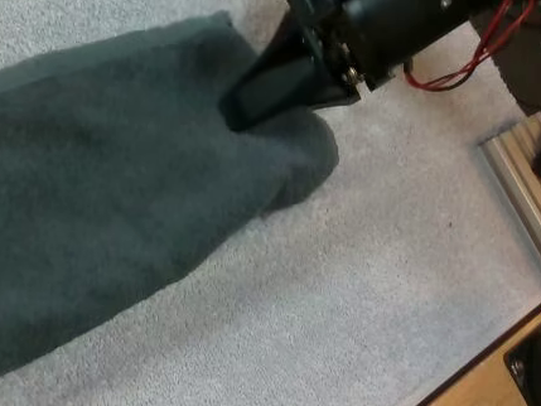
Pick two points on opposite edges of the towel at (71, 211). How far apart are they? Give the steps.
Real span ≈ 14.0 cm
Opposite edges: (1, 70), (121, 310)
Span in the image = √((121 − 1)² + (310 − 70)²) = 268 px
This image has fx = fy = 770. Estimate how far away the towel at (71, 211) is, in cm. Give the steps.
Depth = focal length × real span ÷ span in the image = 770 × 14.0 ÷ 268 = 40.2 cm
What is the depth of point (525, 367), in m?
0.525
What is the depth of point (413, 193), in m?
0.527
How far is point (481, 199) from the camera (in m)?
0.560
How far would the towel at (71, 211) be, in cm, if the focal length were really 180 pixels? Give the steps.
Depth = focal length × real span ÷ span in the image = 180 × 14.0 ÷ 268 = 9.4 cm
